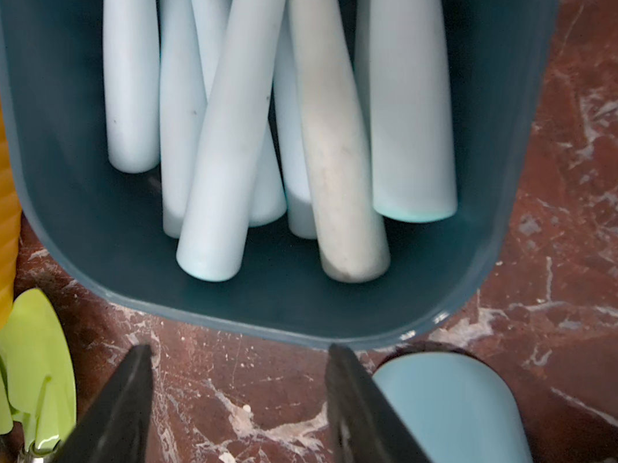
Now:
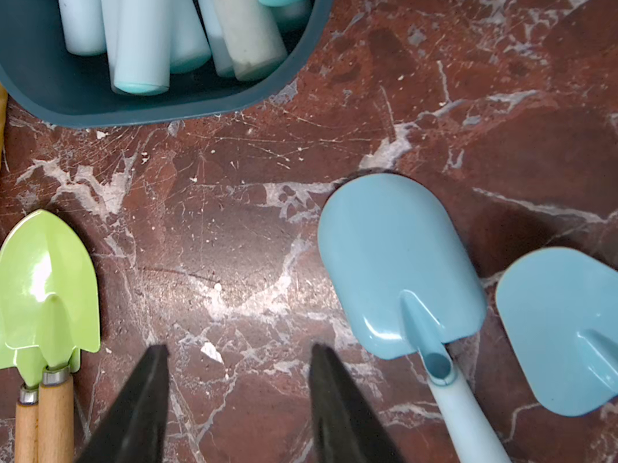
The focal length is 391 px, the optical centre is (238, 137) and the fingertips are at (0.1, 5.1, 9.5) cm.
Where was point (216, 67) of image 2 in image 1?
[291, 225]
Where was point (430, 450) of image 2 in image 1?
out of view
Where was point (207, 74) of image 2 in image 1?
[277, 229]
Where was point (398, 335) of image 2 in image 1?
out of view
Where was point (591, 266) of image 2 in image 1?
out of view
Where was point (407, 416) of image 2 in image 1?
out of view
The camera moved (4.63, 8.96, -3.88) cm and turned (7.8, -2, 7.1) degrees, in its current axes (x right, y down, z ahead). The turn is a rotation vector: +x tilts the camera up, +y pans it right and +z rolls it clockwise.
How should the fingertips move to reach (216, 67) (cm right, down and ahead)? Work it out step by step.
Match in image 1: (291, 225)
Lens distortion: small
With the camera's turn undone = (291, 225) rotated by (-7.8, 2, -7.1) degrees = (322, 275)
Shift in y = 275 - 67 = 208 px
Pixels from centre = 275 - 137 = 138 px
Depth = (focal length * move down - pixels from centre * move ahead) / shift = (391 * 8.96 - 138 * (-3.88)) / 208 = (3503.36 - (-535.44)) / 208 = 4038.8 / 208 = 19.4 cm
Right of the camera: about -1.1 cm
Down from the camera: about -3.2 cm
Offset = (right, down, depth) - fingertips = (-1.1, -3.2, 19.4) - (0.1, 5.1, 9.5) = (-1.2, -8.3, 9.9) cm
Would the fingertips close on that exact spot? no
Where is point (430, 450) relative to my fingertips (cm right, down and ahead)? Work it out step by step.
Match in image 1: out of view, so can't triangulate
Depth by eye: about 22.9 cm
Right of the camera: about 11.3 cm
Down from the camera: about 17.2 cm
Offset = (right, down, depth) - fingertips = (11.3, 17.2, 22.9) - (0.1, 5.1, 9.5) = (11.2, 12.1, 13.4) cm
Would the fingertips close on that exact spot? no
